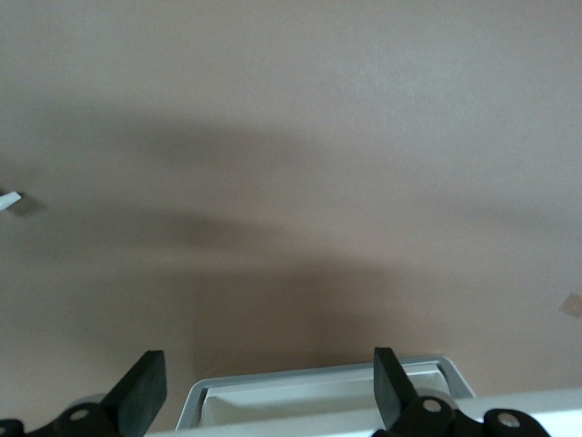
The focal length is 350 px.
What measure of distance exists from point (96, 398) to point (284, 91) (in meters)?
0.381

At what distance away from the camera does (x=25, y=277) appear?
34.2cm

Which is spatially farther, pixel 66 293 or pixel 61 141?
pixel 66 293

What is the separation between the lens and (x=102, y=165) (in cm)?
31.1

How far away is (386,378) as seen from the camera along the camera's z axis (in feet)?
0.419

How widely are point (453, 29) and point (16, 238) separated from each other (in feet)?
1.413

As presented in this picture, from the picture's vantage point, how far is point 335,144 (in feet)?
1.025

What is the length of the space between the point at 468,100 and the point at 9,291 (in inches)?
18.47

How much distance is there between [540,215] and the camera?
1.109 ft

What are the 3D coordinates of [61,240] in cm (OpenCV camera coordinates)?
(-22.0, 1.7, 33.1)

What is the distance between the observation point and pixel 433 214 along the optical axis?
0.335m

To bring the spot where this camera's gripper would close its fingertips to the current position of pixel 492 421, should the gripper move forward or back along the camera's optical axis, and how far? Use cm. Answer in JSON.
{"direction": "back", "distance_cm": 6.8}

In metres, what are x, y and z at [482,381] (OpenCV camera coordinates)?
(0.214, 0.180, 0.396)

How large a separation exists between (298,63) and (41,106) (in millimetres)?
220

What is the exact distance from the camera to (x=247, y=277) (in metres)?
0.349

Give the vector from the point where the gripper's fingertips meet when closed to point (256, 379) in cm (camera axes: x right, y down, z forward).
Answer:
(-3.0, 10.7, 21.5)

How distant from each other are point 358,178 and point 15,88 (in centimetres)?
30.1

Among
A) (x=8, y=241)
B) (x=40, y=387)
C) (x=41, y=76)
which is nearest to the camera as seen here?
(x=41, y=76)

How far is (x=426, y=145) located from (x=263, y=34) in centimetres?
16.8

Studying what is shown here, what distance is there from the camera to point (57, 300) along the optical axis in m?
0.350

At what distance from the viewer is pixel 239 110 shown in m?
0.301

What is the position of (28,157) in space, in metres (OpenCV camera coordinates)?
(-0.233, -0.057, 0.307)

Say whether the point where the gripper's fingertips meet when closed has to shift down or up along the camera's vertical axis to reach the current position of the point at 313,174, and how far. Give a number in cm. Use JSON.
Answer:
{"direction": "up", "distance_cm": 10.6}

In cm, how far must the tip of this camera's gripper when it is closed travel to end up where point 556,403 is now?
17.9

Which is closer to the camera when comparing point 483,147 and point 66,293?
point 483,147

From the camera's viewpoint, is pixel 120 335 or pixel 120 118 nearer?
pixel 120 118

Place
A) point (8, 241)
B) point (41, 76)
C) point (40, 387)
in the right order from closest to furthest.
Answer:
point (41, 76) < point (8, 241) < point (40, 387)
